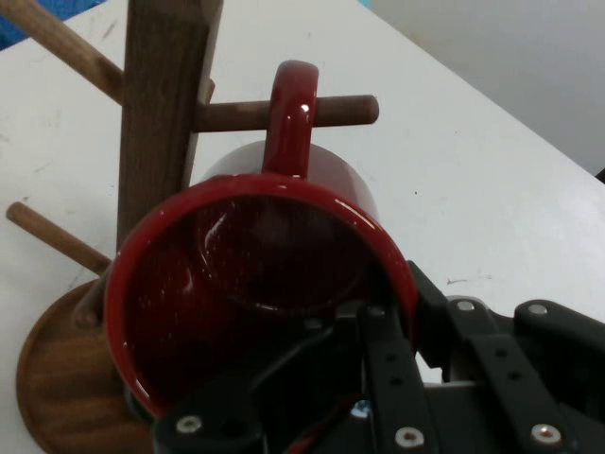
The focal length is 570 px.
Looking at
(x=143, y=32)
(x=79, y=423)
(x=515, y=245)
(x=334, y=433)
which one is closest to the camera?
(x=334, y=433)

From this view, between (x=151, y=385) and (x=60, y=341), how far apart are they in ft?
0.738

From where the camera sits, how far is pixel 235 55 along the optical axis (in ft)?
2.027

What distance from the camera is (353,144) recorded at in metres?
0.602

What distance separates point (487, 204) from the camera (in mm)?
616

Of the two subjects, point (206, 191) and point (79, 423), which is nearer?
point (206, 191)

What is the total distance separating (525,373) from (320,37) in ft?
2.026

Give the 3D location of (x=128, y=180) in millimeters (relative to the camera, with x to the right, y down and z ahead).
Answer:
(-57, -15, 188)

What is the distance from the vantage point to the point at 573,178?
26.81 inches

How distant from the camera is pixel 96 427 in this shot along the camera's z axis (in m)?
0.353

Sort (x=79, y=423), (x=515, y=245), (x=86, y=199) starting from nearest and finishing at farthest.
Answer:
(x=79, y=423), (x=86, y=199), (x=515, y=245)

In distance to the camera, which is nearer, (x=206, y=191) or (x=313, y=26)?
(x=206, y=191)

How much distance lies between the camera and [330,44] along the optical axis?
67.4cm

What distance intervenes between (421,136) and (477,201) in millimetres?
96

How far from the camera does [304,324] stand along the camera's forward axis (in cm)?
14.9

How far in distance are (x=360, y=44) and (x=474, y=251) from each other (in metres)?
0.287

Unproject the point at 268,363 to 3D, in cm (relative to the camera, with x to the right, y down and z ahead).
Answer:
(-0.8, 3.1, 13.0)

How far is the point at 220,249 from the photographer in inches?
9.02

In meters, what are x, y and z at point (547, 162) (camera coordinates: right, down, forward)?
(0.289, -0.076, 0.682)

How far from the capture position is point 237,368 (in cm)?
12.9

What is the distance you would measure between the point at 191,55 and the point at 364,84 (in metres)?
0.527

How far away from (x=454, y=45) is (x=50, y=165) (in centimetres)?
72.7
